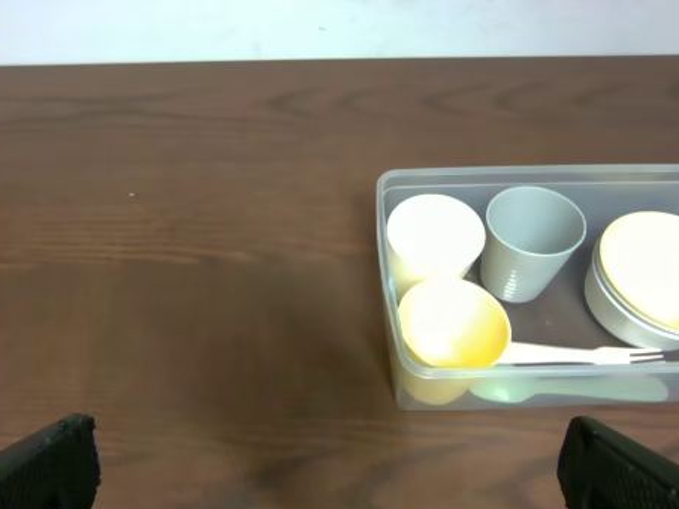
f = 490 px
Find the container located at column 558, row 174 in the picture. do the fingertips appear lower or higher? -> lower
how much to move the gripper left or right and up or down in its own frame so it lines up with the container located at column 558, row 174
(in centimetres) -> right by 19.8 and down by 3.5
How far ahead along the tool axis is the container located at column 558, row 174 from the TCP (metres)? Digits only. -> 0.330
